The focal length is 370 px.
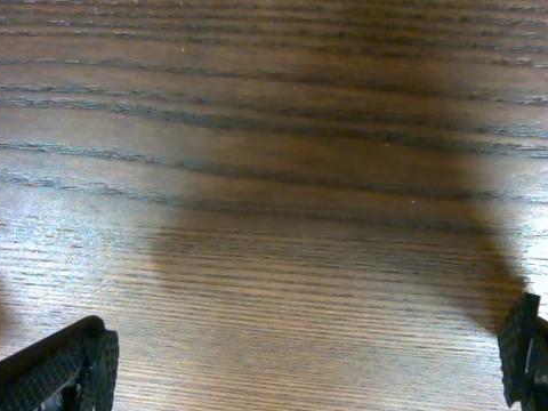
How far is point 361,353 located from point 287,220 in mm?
49

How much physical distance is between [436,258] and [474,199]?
0.02m

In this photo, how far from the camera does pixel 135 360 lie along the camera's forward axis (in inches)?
4.88

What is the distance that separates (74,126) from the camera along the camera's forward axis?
8.7 cm

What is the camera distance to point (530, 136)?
7.3cm

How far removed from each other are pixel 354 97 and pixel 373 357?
76mm

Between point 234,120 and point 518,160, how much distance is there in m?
0.06

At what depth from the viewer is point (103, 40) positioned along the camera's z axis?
0.08 meters

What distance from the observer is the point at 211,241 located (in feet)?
0.32

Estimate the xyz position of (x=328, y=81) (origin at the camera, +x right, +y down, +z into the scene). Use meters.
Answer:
(0.011, -0.025, 0.075)

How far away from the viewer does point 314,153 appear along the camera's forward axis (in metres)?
0.08

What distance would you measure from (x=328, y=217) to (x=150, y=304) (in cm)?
6.0

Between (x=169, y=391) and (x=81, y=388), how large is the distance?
2.01 inches

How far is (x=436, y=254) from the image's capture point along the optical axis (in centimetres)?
8.9

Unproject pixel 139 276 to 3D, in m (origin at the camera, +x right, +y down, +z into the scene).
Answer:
(-0.038, 0.020, 0.106)

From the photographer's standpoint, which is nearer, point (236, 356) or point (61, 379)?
point (61, 379)

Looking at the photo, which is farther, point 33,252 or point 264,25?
point 33,252

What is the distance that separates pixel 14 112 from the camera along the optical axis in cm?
8.8

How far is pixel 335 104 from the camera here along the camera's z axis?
0.251 ft

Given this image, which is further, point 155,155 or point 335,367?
point 335,367

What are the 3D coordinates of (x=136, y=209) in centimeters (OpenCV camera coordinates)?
(-3.5, 0.1, 9.6)
